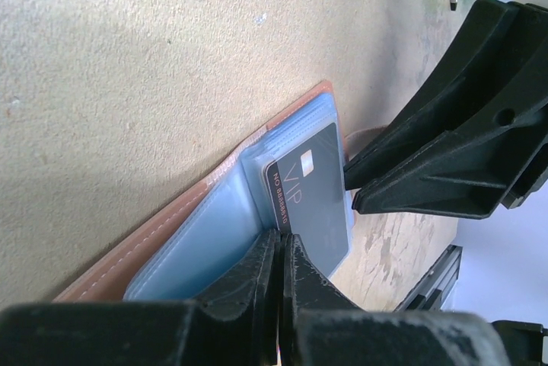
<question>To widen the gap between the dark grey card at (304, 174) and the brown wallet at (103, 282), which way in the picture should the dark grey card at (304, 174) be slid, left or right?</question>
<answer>right</answer>
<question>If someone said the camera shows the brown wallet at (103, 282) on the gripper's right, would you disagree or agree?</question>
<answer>disagree</answer>
